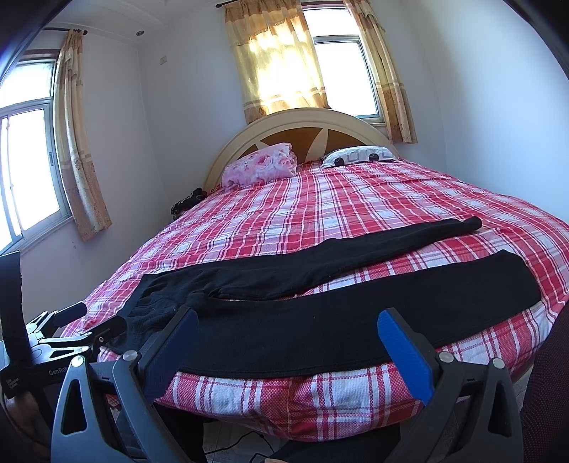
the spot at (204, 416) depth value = 213 mm
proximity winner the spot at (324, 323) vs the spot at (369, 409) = The spot at (369, 409)
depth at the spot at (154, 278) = 482 mm
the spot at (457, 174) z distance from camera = 1597 mm
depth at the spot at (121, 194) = 1406 mm
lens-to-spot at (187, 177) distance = 2014 mm
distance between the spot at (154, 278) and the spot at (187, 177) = 1848 mm
